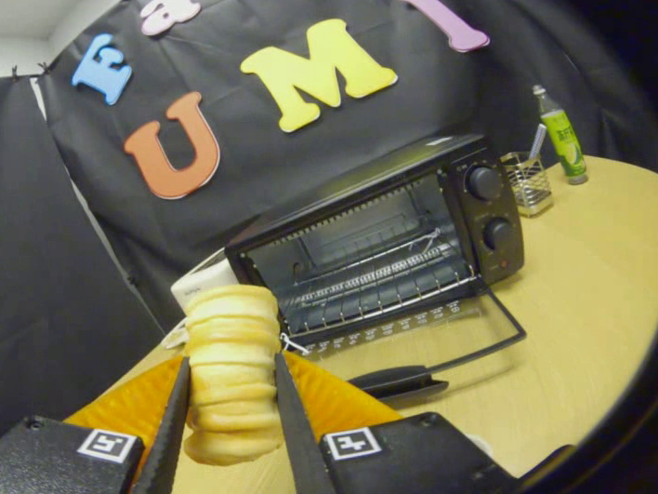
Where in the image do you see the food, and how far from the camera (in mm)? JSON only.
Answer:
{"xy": [233, 374], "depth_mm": 114}

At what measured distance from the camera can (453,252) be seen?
0.378 m

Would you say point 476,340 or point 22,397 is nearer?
point 476,340

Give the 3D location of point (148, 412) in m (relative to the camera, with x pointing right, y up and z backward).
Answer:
(-0.055, -0.066, -0.075)

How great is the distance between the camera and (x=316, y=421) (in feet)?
0.283

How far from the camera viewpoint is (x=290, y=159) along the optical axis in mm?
747

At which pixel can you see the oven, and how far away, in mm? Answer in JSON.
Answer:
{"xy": [375, 244], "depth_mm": 531}

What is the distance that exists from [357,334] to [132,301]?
802 mm

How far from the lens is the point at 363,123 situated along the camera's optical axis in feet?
2.317

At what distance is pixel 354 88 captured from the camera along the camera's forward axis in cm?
69.7

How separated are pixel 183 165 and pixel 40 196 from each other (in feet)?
1.698

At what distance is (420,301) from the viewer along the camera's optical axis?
350mm

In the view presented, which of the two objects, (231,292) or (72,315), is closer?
(231,292)

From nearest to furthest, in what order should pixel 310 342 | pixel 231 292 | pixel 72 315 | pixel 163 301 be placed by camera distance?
pixel 231 292 → pixel 310 342 → pixel 72 315 → pixel 163 301

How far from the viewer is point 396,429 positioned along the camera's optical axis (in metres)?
0.072

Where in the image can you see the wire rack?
[375,281]

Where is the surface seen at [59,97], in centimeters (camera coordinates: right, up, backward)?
(-102.8, 74.4, -72.9)

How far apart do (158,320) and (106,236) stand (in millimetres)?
392

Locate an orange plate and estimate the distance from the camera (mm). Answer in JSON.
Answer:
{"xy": [134, 407], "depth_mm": 75}

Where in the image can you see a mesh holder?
(526, 183)

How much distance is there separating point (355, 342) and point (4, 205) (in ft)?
3.406

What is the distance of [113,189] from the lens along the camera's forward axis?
79.7 cm

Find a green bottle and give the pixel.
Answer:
(563, 143)
